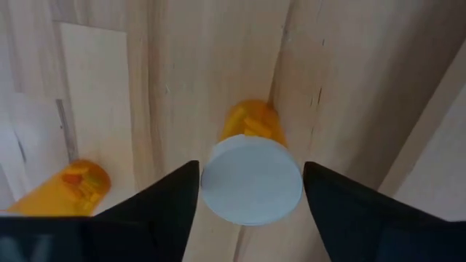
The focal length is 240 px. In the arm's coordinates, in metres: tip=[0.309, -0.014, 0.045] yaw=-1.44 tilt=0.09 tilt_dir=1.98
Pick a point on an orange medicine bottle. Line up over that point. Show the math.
Orange medicine bottle: at (251, 124)
Going straight down, the gripper lands at: (256, 174)
Offset right in the image ≈ -0.003 m
Offset up in the image ≈ 0.013 m
Image right, in the arm's axes = (cos(yaw), sin(yaw)) = (cos(-1.44), sin(-1.44)) = (0.130, -0.991)
Image up, in the arm's axes = (-sin(yaw), cos(yaw)) = (0.991, 0.130)
Move = offset right × image right + offset up × image up = -0.003 × (0.130, -0.991) + 0.013 × (0.991, 0.130) = (0.012, 0.005) m
New position = tip + move = (0.309, -0.014) + (0.012, 0.005) = (0.321, -0.009) m
Distance to move = √(0.012² + 0.005²) = 0.013 m
Lined up before the move (within 0.02 m)? 0.013 < 0.02, so yes
